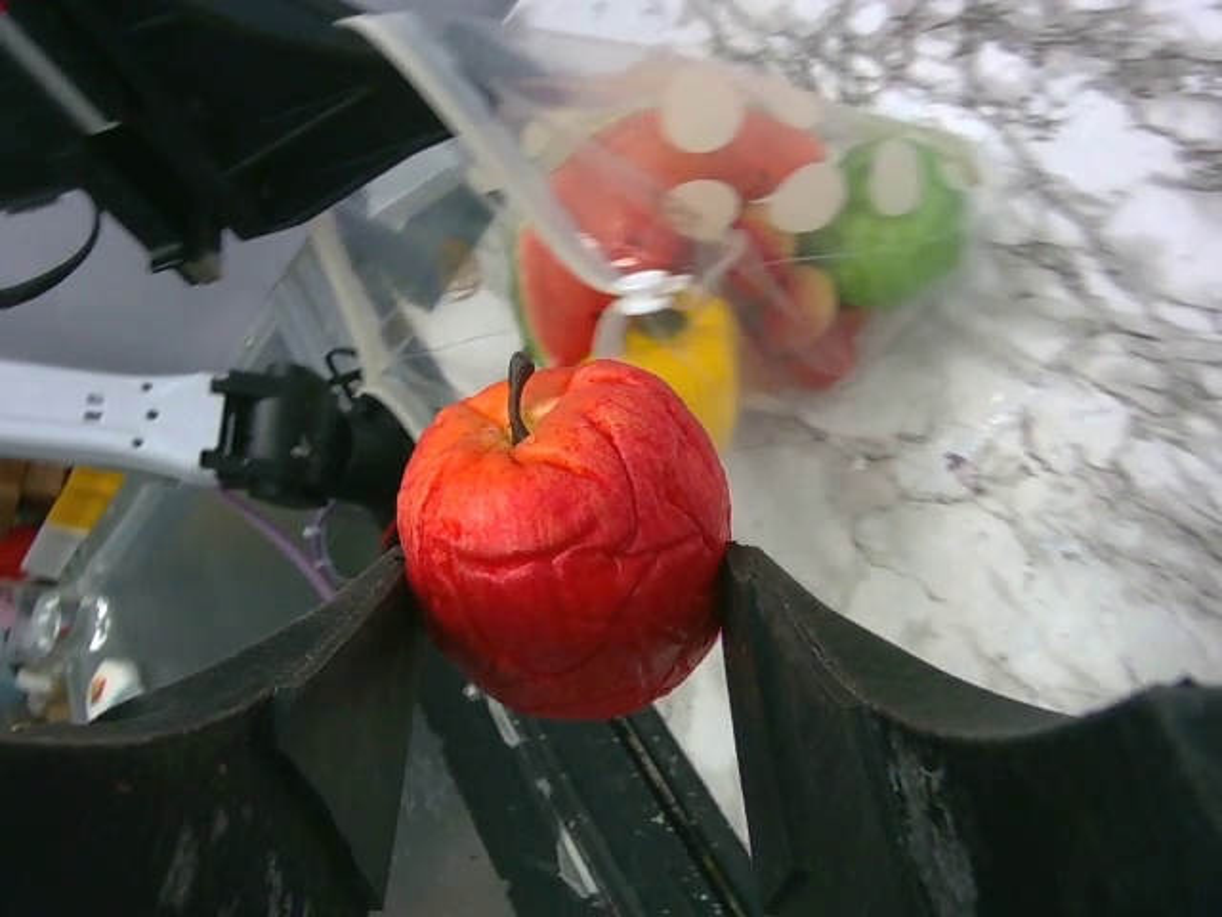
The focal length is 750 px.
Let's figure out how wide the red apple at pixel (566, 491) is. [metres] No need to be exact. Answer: About 0.06 m
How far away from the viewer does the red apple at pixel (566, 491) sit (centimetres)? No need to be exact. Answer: About 12 cm
